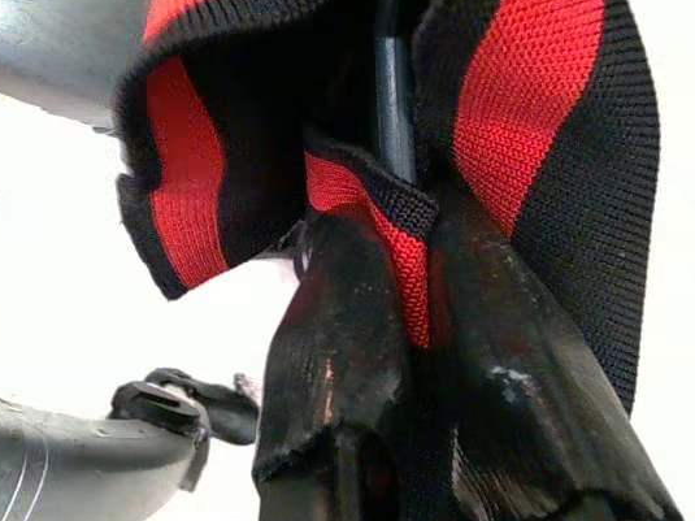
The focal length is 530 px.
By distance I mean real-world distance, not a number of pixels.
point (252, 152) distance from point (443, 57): 4 cm
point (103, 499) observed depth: 33 cm
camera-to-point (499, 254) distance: 7 cm
